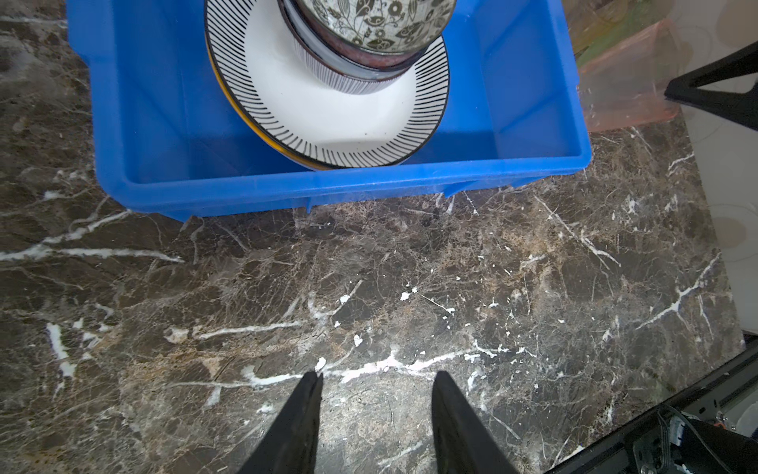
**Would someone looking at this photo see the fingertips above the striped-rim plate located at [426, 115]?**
no

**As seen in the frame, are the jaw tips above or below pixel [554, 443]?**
above

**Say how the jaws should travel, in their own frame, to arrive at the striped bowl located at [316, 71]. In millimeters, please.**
left 41; up 102; forward 164

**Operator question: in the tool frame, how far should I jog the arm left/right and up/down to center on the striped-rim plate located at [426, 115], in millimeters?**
right 51; up 72

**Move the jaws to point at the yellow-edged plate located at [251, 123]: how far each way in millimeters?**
left 90; up 70

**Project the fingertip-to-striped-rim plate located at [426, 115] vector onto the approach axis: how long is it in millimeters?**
209

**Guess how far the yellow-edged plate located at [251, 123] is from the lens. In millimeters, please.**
197

